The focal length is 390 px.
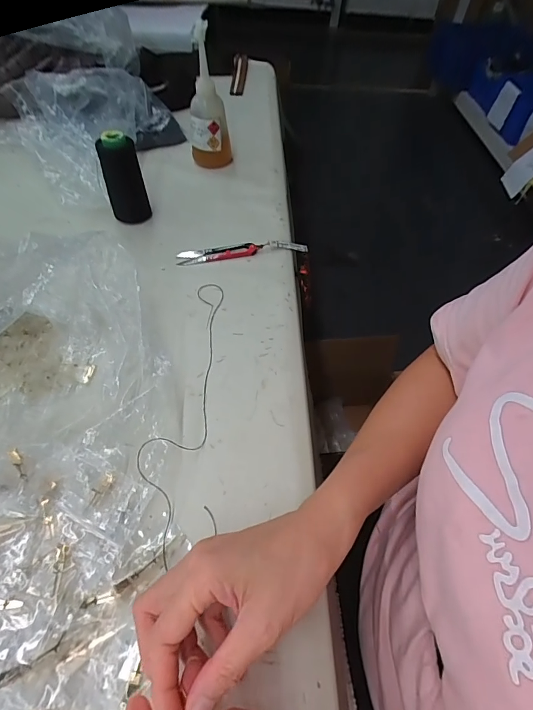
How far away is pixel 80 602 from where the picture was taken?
11.05 inches

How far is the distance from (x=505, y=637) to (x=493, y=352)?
15.4 cm

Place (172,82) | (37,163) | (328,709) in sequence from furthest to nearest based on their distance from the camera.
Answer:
(172,82), (37,163), (328,709)

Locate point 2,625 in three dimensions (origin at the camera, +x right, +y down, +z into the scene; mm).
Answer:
(-175, 179, 261)

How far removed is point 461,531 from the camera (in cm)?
22.0

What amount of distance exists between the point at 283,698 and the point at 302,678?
16 mm

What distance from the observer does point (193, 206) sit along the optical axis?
0.589 metres

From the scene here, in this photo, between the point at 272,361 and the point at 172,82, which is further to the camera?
the point at 172,82

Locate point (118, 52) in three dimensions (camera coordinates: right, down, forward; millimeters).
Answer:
(-263, -536, 700)

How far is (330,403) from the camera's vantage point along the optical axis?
121.2 centimetres

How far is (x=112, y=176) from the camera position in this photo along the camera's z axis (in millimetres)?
524

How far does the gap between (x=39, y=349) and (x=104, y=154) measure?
0.266m

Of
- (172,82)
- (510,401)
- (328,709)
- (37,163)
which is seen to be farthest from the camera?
(172,82)

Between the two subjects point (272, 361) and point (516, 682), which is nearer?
point (516, 682)

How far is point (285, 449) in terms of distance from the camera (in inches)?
14.20

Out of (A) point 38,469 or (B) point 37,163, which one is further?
(B) point 37,163

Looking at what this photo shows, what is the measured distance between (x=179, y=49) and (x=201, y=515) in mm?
988

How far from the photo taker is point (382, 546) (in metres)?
0.395

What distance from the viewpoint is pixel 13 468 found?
325mm

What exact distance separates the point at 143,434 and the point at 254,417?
0.104m

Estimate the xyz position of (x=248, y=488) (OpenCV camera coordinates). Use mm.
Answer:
(-16, 116, 341)

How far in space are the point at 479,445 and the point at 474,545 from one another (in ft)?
0.172

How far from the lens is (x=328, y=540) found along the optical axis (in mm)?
254
